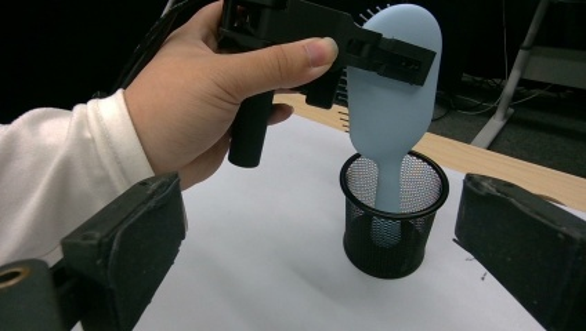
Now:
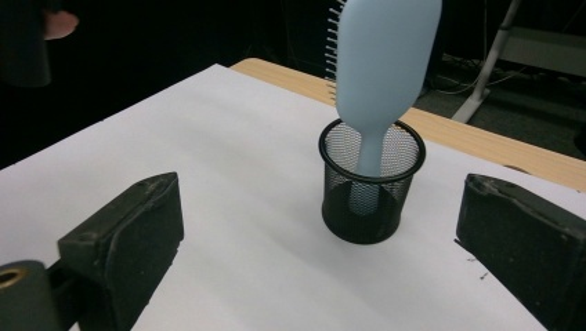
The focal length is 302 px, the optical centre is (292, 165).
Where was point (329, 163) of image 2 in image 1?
[349, 196]
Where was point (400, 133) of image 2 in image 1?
[416, 163]
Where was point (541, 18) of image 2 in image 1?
[564, 36]
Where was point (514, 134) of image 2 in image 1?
[543, 154]
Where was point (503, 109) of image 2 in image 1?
[529, 129]
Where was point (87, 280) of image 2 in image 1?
on the gripper
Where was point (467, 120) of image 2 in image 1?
[491, 142]
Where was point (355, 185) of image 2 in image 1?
[378, 221]
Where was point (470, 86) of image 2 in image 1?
[493, 105]
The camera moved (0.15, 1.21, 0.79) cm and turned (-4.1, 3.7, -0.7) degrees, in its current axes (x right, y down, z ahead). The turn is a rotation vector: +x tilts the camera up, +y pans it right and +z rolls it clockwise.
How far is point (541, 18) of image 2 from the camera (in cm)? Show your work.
In image 1: (564, 36)
Lens distortion: small
With the camera's turn undone = (564, 36) rotated by (4.1, -3.7, 0.7) degrees = (540, 21)
Disparity in y = 21 − 18 = 3 px, too small to triangulate
Estimated depth ≈ 148.6 cm
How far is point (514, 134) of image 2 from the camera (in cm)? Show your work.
In image 1: (543, 154)
Lens distortion: small
With the camera's turn undone = (543, 154) rotated by (4.1, -3.7, 0.7) degrees = (513, 136)
Disparity in y = 136 − 134 = 2 px, too small to triangulate
Estimated depth ≈ 136.8 cm
